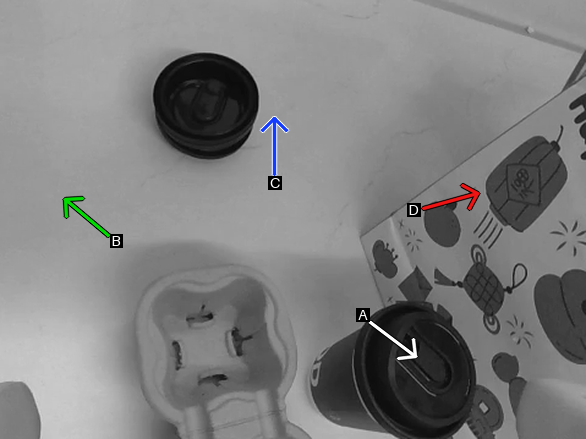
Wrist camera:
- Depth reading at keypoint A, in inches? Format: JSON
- {"value_in": 11.9}
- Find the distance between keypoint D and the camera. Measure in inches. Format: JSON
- {"value_in": 13.1}
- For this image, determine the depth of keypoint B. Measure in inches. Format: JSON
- {"value_in": 14.6}
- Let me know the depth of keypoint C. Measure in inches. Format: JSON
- {"value_in": 19.4}
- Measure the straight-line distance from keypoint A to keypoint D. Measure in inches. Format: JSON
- {"value_in": 4.7}
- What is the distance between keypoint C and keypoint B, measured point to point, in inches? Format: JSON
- {"value_in": 8.6}
